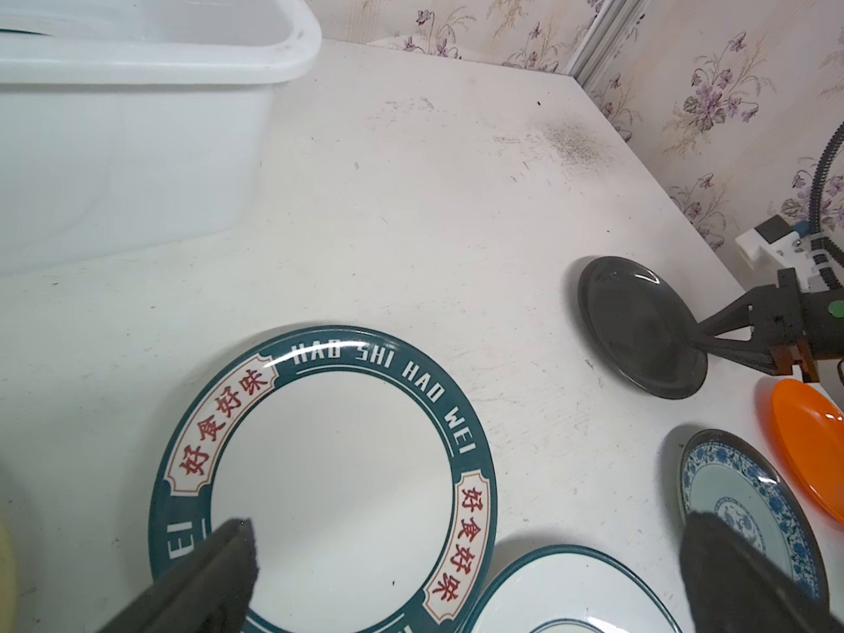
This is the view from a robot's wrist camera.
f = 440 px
To set a sponge in the opposite half of the image from the black plate at (x=641, y=322), should the robot put it in the right or left half?
A. left
B. right
=> A
Hit the black plate at (x=641, y=322) from its right side, as seen in the image: would it move toward the picture's middle?
A. no
B. yes
=> B
